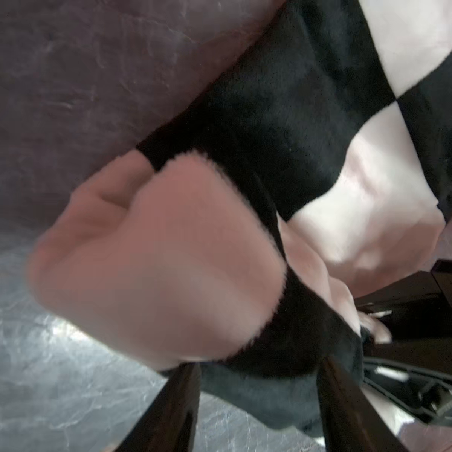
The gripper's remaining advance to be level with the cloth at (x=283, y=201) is 86 mm.
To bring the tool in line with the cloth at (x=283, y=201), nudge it right.
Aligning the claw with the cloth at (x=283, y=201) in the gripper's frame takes 15 mm to the right and 28 mm up.
